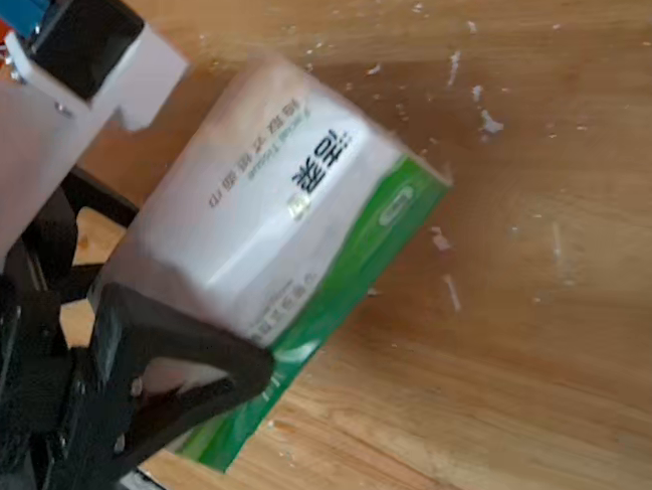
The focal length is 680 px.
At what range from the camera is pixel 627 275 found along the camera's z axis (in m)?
0.320

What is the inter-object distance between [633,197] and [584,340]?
0.063 metres

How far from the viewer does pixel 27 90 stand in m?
0.194

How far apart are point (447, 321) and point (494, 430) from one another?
0.168 ft

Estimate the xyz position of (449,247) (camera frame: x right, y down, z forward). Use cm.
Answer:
(5.8, -0.1, 36.7)

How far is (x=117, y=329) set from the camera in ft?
0.633

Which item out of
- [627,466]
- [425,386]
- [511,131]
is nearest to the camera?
[627,466]

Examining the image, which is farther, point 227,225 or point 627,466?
point 627,466

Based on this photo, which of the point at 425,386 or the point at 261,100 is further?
the point at 425,386

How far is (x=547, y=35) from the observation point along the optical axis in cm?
38.3

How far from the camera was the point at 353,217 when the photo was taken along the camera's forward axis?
229 millimetres

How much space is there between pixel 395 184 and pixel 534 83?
179mm

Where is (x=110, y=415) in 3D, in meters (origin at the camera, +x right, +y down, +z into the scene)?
(-0.067, 0.048, 0.202)

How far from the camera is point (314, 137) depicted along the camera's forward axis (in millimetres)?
230

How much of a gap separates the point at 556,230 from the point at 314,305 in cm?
15.0

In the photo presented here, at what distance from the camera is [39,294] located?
0.192m

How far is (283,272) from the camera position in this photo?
229mm

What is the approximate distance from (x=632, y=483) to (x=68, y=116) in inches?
9.54

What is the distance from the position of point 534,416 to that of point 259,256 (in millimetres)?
151

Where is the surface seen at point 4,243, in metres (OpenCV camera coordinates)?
(-0.101, 0.000, 0.197)

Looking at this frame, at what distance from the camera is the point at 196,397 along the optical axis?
233 mm

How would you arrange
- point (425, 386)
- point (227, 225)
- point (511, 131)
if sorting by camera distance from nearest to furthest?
point (227, 225) < point (425, 386) < point (511, 131)
